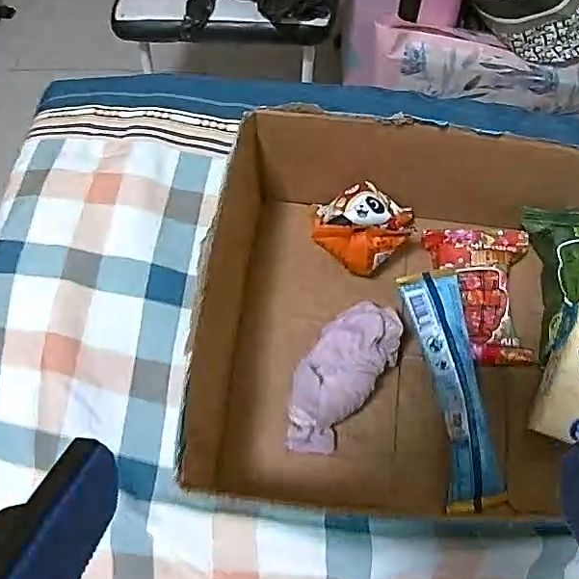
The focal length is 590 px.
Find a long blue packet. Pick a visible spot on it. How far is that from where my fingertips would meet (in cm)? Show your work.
Where the fingertips would meet: pixel (334, 429), depth ≈ 13.1 cm
Long blue packet: pixel (456, 391), depth ≈ 37.7 cm
Ahead = object depth − fingertip depth = 37.7 − 13.1 = 24.6 cm
Right of the fingertips ≈ 7.9 cm
Down from the fingertips ≈ 4.1 cm
Total distance = √(ahead² + right² + down²) = √(24.6² + 7.9² + 4.1²) = 26.2 cm
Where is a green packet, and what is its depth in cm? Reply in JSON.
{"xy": [576, 276], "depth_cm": 40.6}
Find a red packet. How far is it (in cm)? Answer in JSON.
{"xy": [482, 295], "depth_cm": 42.1}
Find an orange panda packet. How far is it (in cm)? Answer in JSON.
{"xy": [364, 229], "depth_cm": 40.0}
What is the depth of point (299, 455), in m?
0.384
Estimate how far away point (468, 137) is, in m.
0.389
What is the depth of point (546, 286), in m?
0.435
